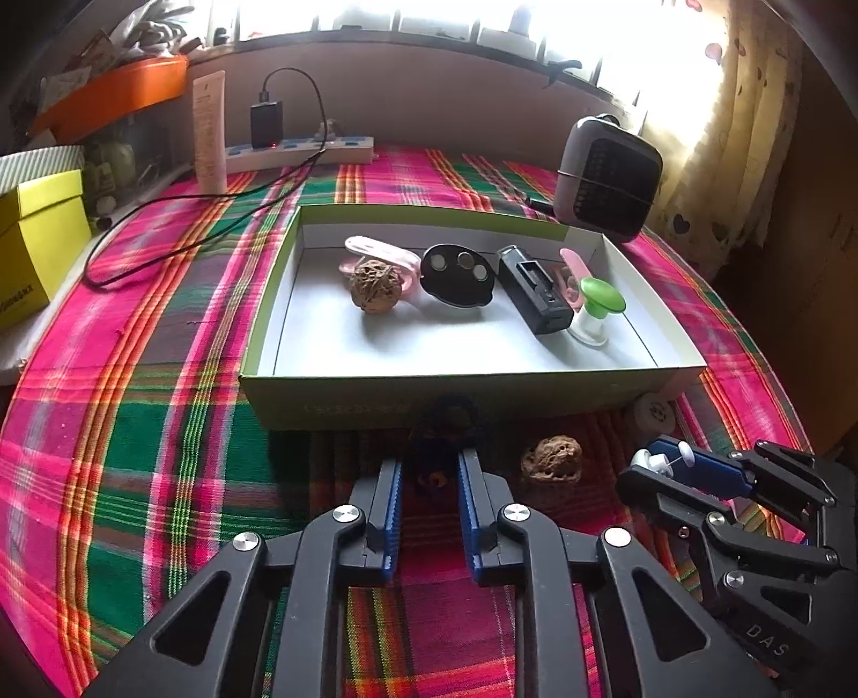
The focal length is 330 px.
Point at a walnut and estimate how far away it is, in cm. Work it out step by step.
Pixel: (376, 284)
Edges: (350, 286), (401, 286)
Size in the image = 401 - 350 = 51 px
Actual size ≈ 2.7 cm
Depth = focal length * actual size / size in the image = 330 * 2.7 / 51 = 17.5 cm
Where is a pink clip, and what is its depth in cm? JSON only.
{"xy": [573, 270], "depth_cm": 20.7}
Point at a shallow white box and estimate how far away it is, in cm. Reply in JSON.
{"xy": [323, 364], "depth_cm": 15.2}
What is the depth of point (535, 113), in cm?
47.7
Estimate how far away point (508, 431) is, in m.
0.144
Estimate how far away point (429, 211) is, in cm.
20.9
